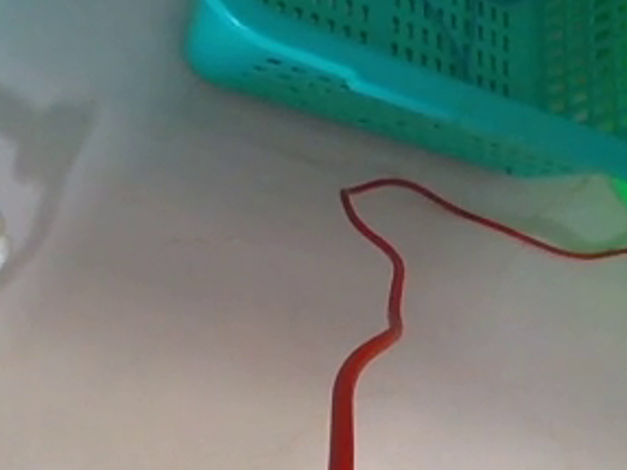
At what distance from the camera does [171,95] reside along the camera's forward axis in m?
0.36

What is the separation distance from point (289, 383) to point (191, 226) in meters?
0.08

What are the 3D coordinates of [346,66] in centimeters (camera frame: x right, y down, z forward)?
(1.1, -5.5, 28.0)

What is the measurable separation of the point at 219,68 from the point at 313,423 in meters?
0.15

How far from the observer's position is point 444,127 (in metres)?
0.35

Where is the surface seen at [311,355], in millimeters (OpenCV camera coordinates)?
(-1, 51, 367)

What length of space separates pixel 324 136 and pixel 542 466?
0.19m

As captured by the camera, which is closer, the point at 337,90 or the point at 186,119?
the point at 337,90

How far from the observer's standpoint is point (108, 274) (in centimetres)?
33.2

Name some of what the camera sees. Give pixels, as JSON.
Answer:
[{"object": "thin red cable", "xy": [370, 348]}]

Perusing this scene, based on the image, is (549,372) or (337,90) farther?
(549,372)

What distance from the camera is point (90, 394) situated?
12.52 inches

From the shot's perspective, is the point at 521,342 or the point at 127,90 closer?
the point at 127,90

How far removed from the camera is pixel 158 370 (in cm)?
33.3

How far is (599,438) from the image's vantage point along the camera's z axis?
437mm

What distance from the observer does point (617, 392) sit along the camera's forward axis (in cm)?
45.1

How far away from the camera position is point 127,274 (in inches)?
13.24

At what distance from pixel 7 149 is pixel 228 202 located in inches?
3.57
